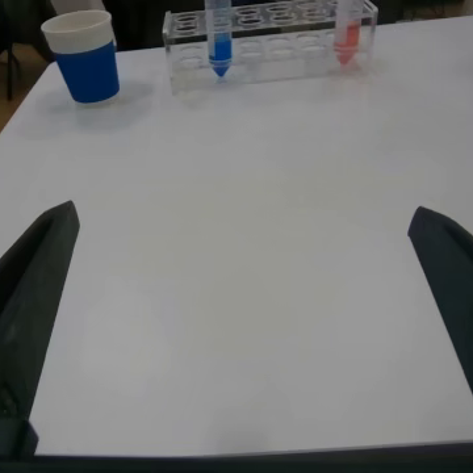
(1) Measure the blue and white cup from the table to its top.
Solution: I'd say 9.1 cm.
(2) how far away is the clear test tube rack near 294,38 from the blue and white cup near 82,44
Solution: ~29.8 cm
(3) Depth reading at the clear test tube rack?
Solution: The clear test tube rack sits about 58.5 cm away.
